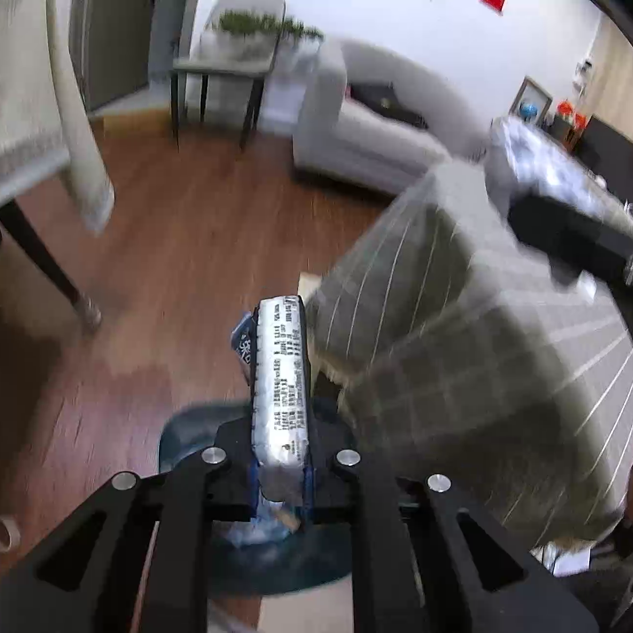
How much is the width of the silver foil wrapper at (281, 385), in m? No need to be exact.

It measures about 0.02 m.

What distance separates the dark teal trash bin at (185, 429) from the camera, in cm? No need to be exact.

About 30 cm from the camera.

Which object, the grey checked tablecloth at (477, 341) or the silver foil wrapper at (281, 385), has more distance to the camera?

The farther one is the grey checked tablecloth.

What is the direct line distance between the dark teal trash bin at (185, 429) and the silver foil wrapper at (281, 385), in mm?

That's roughly 253 mm.

